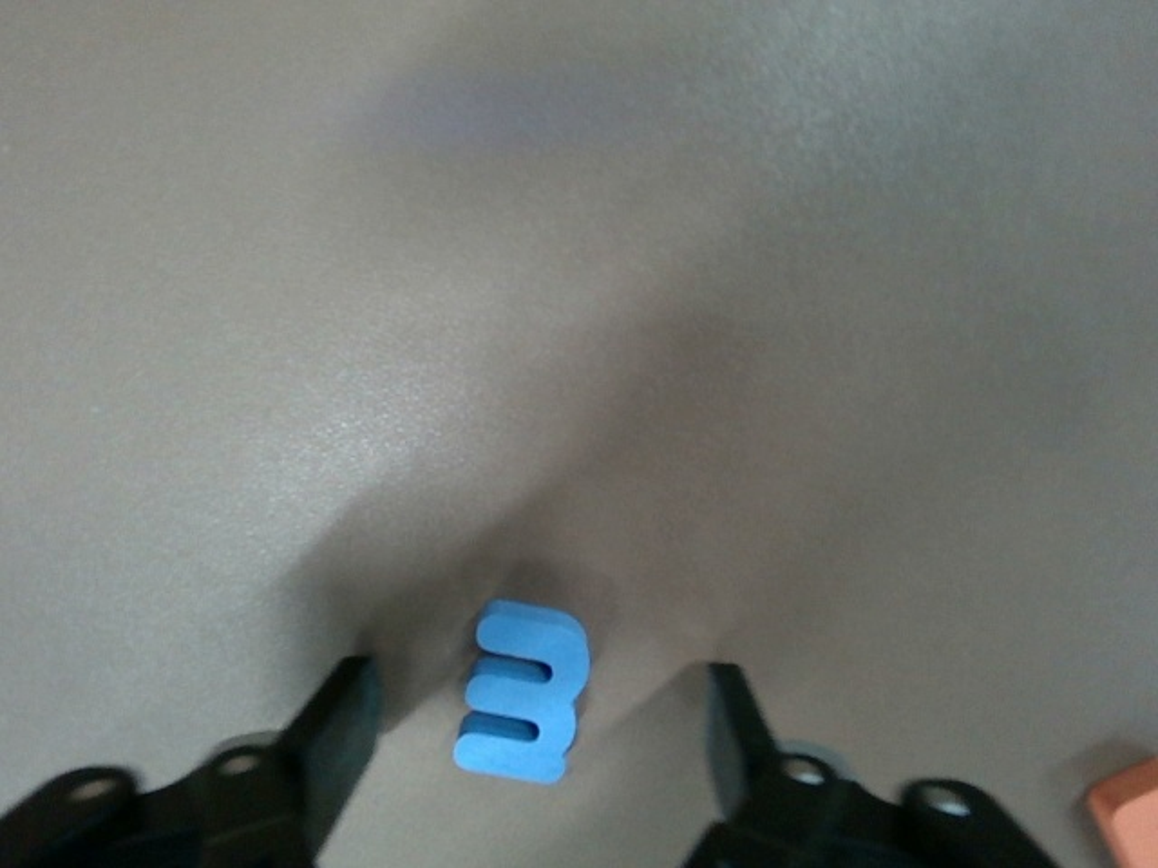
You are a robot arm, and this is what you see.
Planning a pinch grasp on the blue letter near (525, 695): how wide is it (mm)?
Something like 23 mm.
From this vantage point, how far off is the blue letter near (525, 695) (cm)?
It's about 15 cm away.
